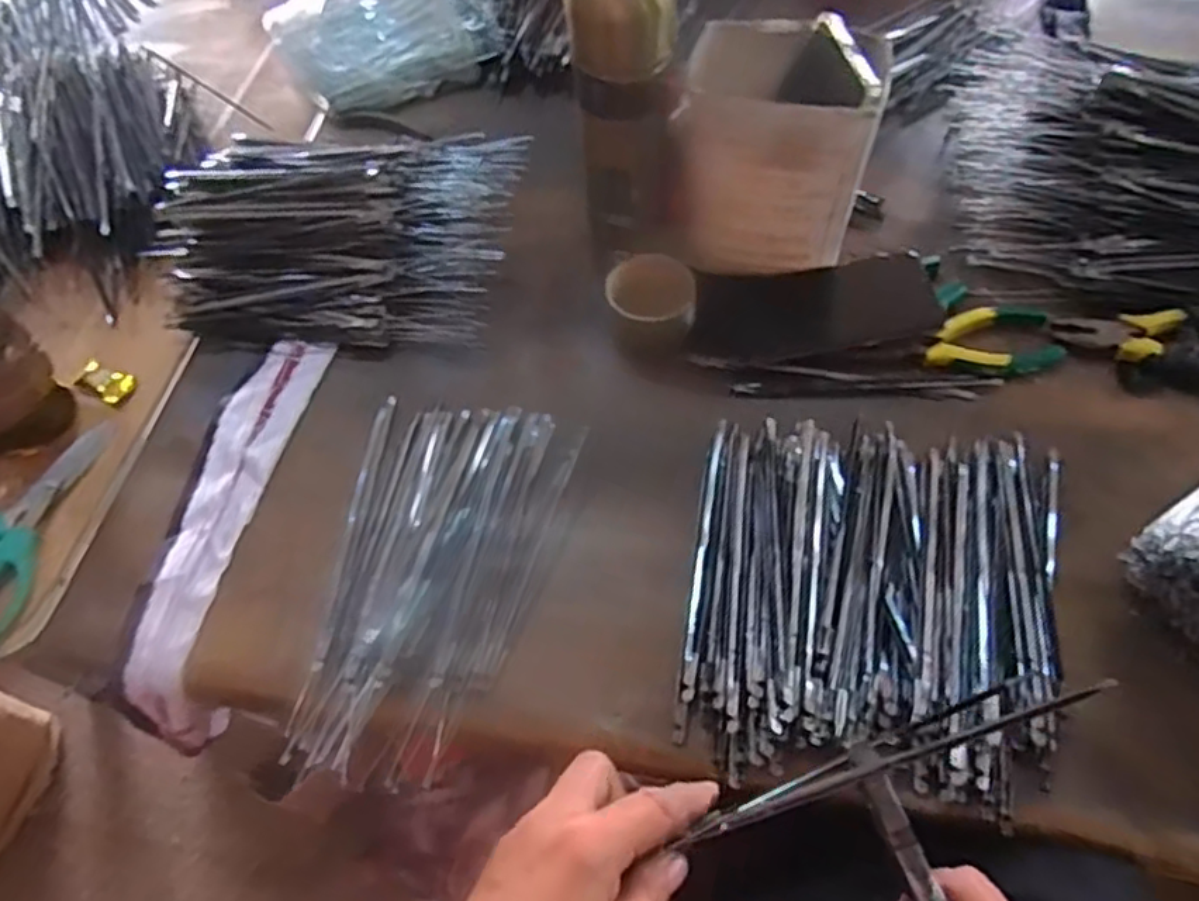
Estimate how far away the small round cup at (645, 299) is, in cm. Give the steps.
Edge pixels: (650, 252), (650, 357)
Actual size ≈ 7.8 cm
Apparent size = 357 − 252 = 105 px
Focal length ≈ 820 px
Depth = focal length × actual size / apparent size = 820 × 7.8 / 105 = 60.9 cm
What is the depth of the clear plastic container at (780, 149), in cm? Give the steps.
Edge pixels: (780, 18), (780, 272)
Actual size ≈ 17.8 cm
Apparent size = 272 − 18 = 254 px
Depth = focal length × actual size / apparent size = 820 × 17.8 / 254 = 57.5 cm
